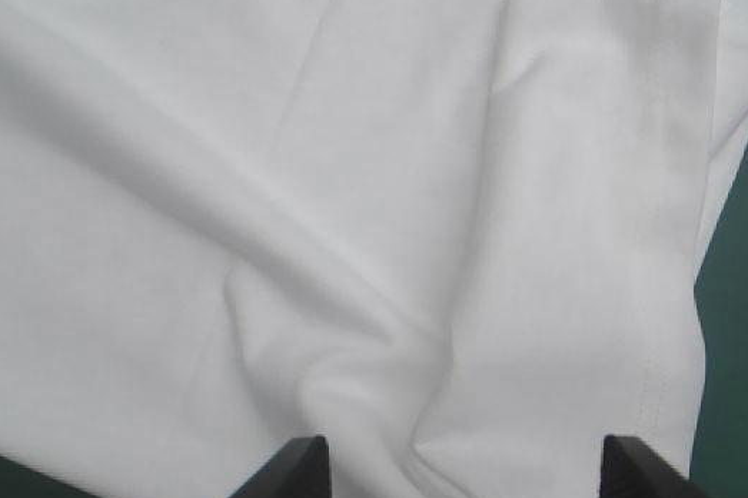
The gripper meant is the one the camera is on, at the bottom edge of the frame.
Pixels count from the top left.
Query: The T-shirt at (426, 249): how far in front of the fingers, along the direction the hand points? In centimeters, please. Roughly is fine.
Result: Roughly 15 cm
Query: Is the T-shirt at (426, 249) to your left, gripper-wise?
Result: Yes
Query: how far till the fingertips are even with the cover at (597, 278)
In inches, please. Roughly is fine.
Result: Roughly 5 in
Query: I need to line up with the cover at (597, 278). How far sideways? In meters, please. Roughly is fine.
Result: 0.05 m to the right
